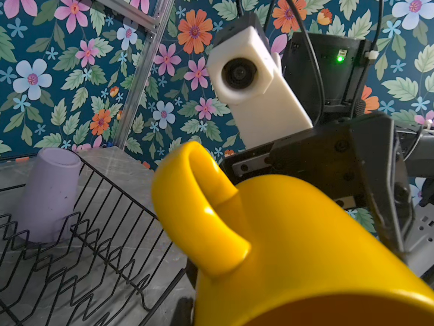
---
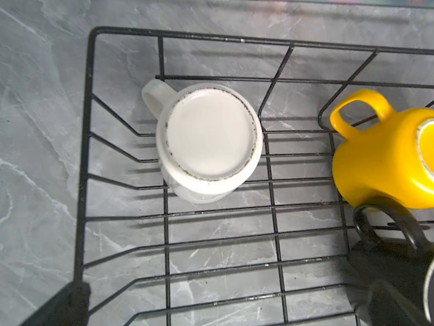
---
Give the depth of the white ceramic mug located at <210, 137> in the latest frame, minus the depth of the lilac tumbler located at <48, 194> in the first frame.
-6.5 inches

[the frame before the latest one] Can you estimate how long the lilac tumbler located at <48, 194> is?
6.0 inches

